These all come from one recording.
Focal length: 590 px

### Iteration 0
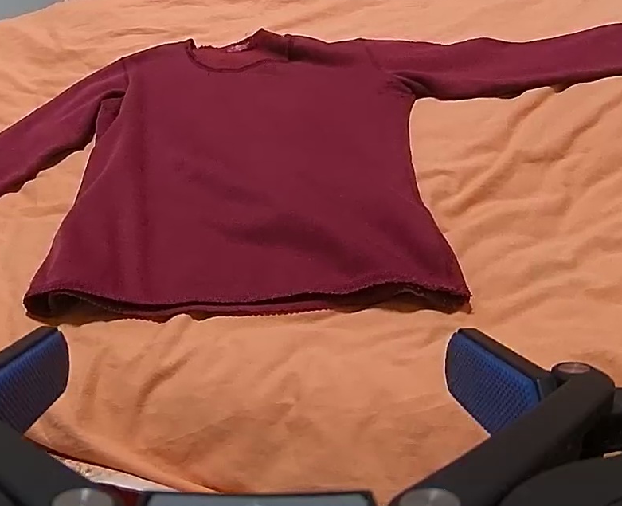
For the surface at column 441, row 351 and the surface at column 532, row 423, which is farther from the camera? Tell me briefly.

The surface at column 441, row 351, I'd say.

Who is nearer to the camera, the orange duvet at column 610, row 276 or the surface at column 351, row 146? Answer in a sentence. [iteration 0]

The nearer one is the orange duvet at column 610, row 276.

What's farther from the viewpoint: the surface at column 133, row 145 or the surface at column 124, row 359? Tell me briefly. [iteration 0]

The surface at column 133, row 145, by depth.


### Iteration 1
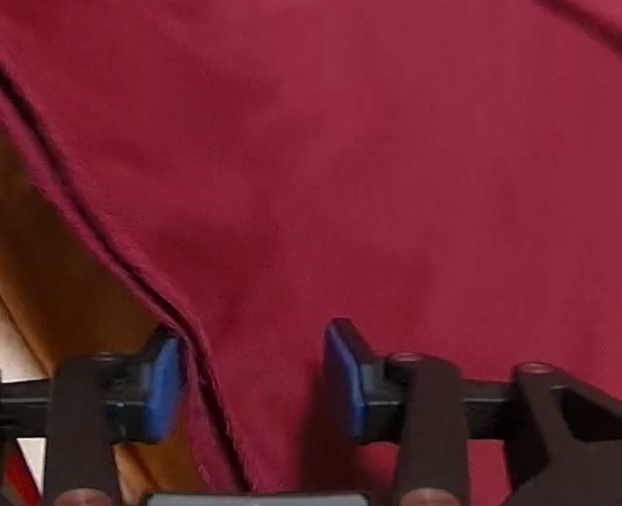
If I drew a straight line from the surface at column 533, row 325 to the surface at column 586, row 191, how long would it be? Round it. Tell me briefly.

Approximately 3 inches.

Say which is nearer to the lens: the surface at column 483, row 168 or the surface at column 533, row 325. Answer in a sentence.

The closer one is the surface at column 533, row 325.

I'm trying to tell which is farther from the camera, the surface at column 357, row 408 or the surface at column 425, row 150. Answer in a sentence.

The farther one is the surface at column 425, row 150.

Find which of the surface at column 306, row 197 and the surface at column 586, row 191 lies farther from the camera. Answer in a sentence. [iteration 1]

The surface at column 586, row 191 lies farther out.

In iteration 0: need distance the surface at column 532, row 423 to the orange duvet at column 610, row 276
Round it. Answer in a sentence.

It comes to 15 inches.


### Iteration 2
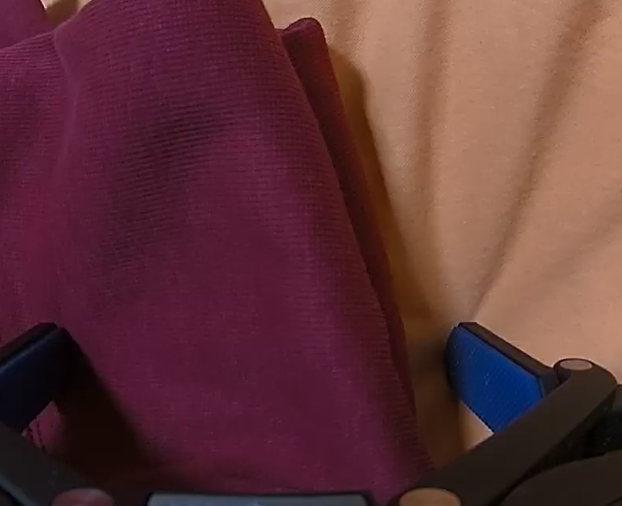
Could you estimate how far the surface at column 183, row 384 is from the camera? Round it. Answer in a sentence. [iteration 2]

It's about 5 inches away.

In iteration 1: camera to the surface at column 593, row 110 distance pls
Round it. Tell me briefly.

About 10 inches from the camera.

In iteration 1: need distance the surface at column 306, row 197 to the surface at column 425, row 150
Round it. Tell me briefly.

Roughly 3 inches.

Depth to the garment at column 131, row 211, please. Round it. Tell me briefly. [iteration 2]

Close to 5 inches.

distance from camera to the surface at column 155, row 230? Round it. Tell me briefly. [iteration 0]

Looks like 21 inches.

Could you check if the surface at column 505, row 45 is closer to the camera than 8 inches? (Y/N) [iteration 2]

Y

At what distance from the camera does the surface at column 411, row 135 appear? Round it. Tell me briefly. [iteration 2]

5 inches, roughly.

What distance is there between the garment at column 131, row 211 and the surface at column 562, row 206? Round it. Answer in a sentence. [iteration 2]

They're about 3 inches apart.

